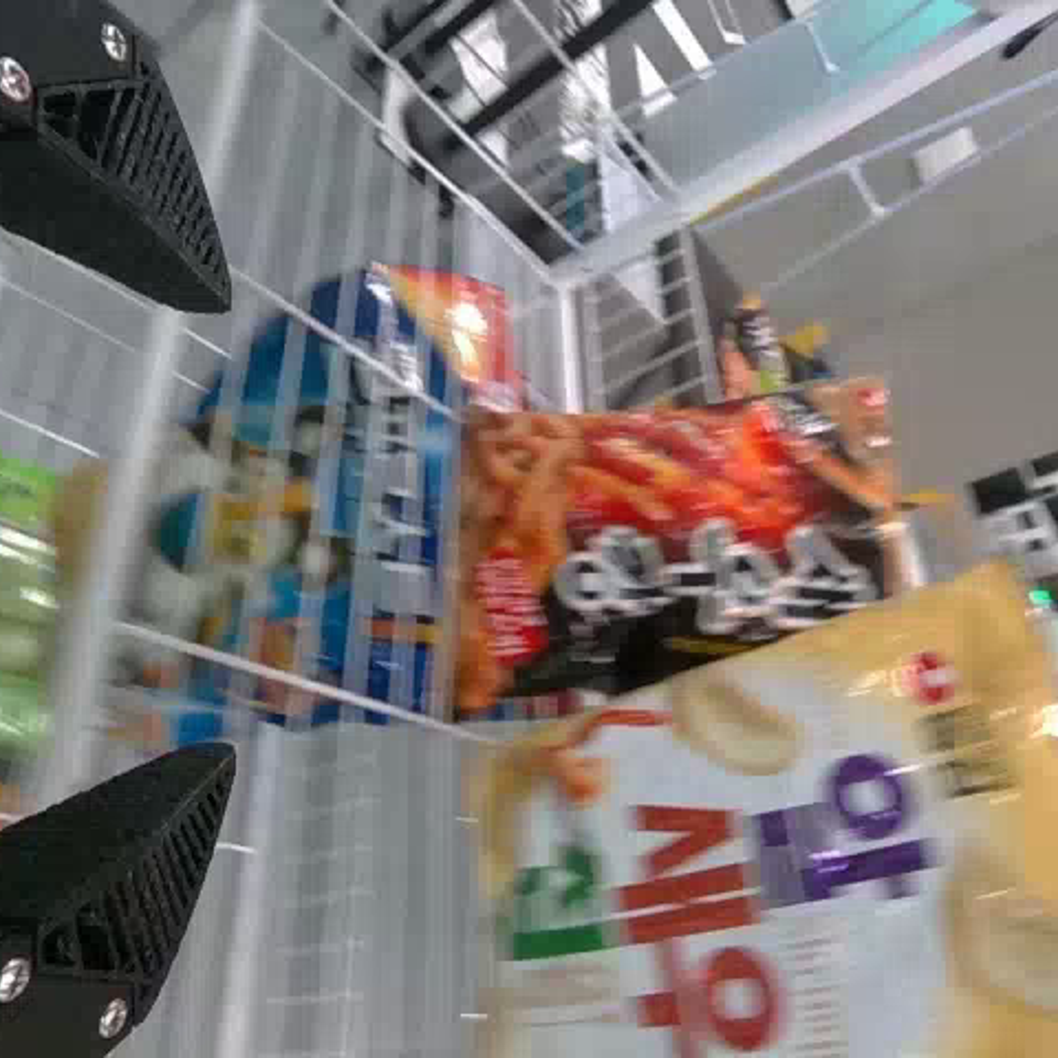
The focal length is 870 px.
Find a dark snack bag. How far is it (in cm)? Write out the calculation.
Position in the image: (638, 545)
Edges: (463, 564), (889, 529)
Span in pixels = √((889 - 463)² + (564 - 529)²) = 427 px
Actual span ≈ 18.4 cm
Depth = focal length × actual span / span in pixels = 870 × 18.4 / 427 = 37.5 cm
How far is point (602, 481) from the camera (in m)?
0.38
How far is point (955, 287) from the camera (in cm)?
178.7
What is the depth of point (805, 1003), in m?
0.25
